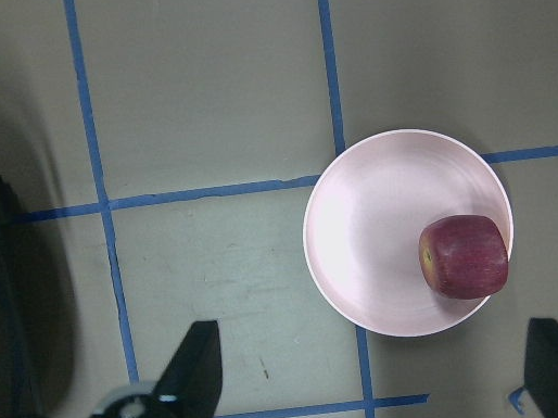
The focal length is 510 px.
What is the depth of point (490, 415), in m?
0.528
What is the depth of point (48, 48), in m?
0.485
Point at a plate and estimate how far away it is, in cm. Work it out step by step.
Location: (397, 181)
Opposite edges: (359, 325), (453, 139)
Apparent size = sqrt((453 - 359)**2 + (325 - 139)**2) = 208 px
Real size ~ 19.8 cm
Distance = focal length * real size / apparent size = 510 * 19.8 / 208 = 48.5 cm
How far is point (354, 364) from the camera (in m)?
0.522
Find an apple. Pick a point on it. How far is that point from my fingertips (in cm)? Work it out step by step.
Where the fingertips would meet: at (372, 333), depth ~ 15.9 cm
Apple: at (463, 254), depth ~ 42.9 cm
Forward = object depth - fingertip depth = 42.9 - 15.9 = 27.0 cm
Right of the fingertips ~ 9.6 cm
Down from the fingertips ~ -0.1 cm
Distance = sqrt(forward**2 + right**2 + down**2) = sqrt(27.0**2 + 9.6**2 + (-0.1)**2) = 28.7 cm
